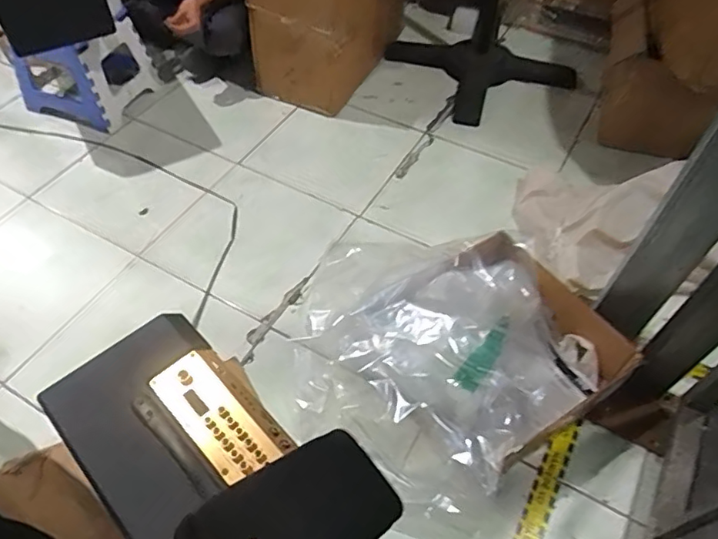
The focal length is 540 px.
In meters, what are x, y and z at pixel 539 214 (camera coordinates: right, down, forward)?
(0.436, -0.132, 1.314)

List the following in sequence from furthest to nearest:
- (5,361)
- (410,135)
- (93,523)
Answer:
(410,135) > (5,361) > (93,523)

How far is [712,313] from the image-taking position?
3.028 feet

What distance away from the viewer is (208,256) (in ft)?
4.24

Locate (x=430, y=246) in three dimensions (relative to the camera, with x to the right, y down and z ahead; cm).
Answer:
(17.2, -5.6, 130.9)

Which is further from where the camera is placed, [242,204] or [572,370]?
[242,204]

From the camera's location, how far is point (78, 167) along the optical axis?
149.8 centimetres

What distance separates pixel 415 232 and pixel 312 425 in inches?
21.67

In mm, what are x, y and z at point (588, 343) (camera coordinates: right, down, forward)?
(462, 150, 1095)

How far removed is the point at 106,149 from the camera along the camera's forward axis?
153.9 cm

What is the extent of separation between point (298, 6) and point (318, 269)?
0.73 metres

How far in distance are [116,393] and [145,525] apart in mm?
205

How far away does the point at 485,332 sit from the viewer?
3.280 feet

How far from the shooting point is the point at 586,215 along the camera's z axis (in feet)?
3.92

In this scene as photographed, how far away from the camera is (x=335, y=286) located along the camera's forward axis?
4.081 feet

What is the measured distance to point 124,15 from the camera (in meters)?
1.54

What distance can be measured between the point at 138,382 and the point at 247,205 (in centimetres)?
69.0

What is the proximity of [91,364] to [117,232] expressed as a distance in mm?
620

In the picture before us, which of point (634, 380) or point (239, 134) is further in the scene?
point (239, 134)

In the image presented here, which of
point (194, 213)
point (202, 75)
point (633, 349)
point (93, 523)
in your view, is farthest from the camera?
point (202, 75)

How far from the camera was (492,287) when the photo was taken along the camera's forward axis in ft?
3.61

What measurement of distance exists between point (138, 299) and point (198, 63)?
2.904 ft

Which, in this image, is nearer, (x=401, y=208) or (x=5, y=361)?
(x=5, y=361)
